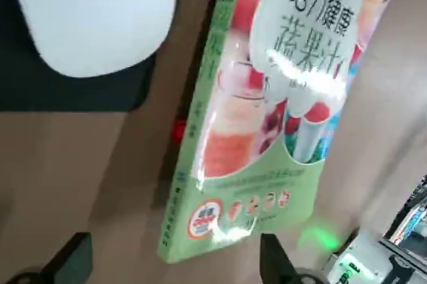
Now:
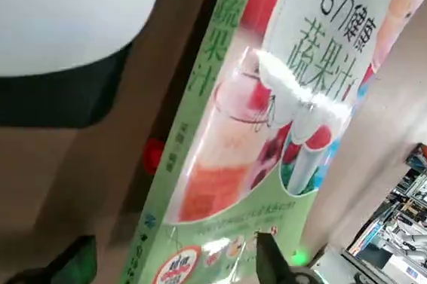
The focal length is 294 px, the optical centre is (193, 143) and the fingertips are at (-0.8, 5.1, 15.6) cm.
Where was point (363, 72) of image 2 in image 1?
[350, 52]
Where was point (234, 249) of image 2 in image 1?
[251, 208]
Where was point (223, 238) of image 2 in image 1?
[241, 196]
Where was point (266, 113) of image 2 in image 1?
[262, 91]
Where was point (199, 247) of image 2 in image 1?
[221, 201]
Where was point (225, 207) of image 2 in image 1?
[238, 168]
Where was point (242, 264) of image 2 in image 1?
[260, 222]
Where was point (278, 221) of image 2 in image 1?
[289, 186]
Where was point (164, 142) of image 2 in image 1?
[185, 119]
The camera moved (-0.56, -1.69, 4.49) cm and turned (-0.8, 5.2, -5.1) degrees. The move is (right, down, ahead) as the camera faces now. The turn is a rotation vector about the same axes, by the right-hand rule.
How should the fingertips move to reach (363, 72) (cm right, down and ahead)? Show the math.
In image 1: (350, 52)
Lens distortion: small
Corrected for the turn = (350, 52) rotated by (0.8, -5.2, 5.1) degrees = (325, 64)
Parallax in x = 325 - 363 = -38 px
Pixels from centre = 325 - 193 = 132 px
Depth = (focal length · move right - pixels from centre · move ahead) / parallax = (294 · (-0.56) - 132 · 4.49) / (-38) = (-164.64 - 592.68) / (-38) = -757.32 / (-38) = 19.9 cm
Right of the camera = (x - centre x) · depth / focal length = (363 - 193) · 19.9 / 294 = 11.5 cm
Down from the camera = (y - centre y) · depth / focal length = (72 - 143) · 19.9 / 294 = -4.8 cm
Offset = (right, down, depth) - fingertips = (11.5, -4.8, 19.9) - (-0.8, 5.1, 15.6) = (12.3, -9.9, 4.3) cm
Between the fingers? no
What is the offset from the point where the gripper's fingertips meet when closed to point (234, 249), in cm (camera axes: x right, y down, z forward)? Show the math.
In image 1: (251, 208)
Lens distortion: small
Corrected for the turn = (251, 208) rotated by (0.8, -5.2, 5.1) degrees = (218, 207)
Parallax in y = 207 - 249 = -42 px
Pixels from centre = 207 - 143 = 64 px
Depth = (focal length · move down - pixels from centre · move ahead) / parallax = (294 · (-1.69) - 64 · 4.49) / (-42) = (-496.86 - 287.36) / (-42) = -784.22 / (-42) = 18.7 cm
Right of the camera = (x - centre x) · depth / focal length = (234 - 193) · 18.7 / 294 = 2.6 cm
Down from the camera = (y - centre y) · depth / focal length = (249 - 143) · 18.7 / 294 = 6.7 cm
Offset = (right, down, depth) - fingertips = (2.6, 6.7, 18.7) - (-0.8, 5.1, 15.6) = (3.4, 1.6, 3.1) cm
Between the fingers? no
